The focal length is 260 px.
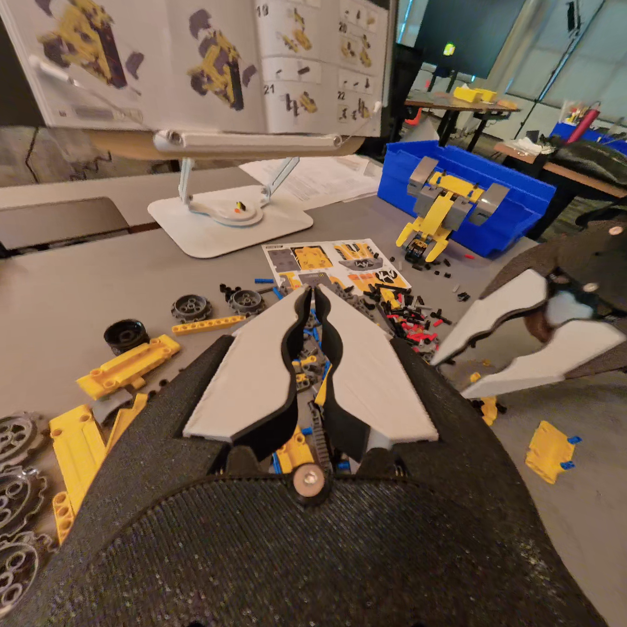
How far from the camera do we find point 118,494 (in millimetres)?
53

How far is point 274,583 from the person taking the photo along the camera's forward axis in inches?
1.57

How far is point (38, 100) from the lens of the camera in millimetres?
198

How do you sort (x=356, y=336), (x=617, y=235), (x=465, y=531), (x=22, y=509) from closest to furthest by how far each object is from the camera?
(x=465, y=531) → (x=356, y=336) → (x=22, y=509) → (x=617, y=235)

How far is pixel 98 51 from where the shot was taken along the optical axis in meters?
0.204

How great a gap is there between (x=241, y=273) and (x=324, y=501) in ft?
1.053

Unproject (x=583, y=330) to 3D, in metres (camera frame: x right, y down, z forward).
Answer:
(0.178, 0.011, 0.173)

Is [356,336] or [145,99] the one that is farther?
[145,99]

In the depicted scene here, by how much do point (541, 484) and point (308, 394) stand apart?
21.6 cm

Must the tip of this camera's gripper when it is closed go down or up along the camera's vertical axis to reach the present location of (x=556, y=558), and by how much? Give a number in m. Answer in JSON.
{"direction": "down", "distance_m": 0.057}

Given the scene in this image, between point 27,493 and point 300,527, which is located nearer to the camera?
point 300,527

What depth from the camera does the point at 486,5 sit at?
384.7cm

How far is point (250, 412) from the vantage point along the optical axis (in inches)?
2.72

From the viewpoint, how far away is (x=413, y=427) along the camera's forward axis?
6.6 centimetres

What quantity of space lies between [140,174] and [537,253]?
2543mm

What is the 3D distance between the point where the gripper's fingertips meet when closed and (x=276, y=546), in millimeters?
122

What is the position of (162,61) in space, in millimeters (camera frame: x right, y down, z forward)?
(-129, -215, 224)

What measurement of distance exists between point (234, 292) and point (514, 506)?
29.6 centimetres

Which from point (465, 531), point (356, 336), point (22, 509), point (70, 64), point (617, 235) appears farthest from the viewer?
point (70, 64)

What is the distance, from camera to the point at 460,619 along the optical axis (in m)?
0.037

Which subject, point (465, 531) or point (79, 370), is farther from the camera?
point (79, 370)

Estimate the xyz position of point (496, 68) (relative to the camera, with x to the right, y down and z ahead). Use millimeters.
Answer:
(3303, -4422, 4747)

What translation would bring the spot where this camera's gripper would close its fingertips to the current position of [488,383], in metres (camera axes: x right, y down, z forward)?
(0.127, 0.065, 0.038)

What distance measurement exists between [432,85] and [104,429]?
6653mm

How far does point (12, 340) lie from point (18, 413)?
0.089 m

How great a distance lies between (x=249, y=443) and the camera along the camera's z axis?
0.065 m

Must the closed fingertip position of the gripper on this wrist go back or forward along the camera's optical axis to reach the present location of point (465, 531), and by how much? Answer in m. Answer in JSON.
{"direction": "back", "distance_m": 0.107}
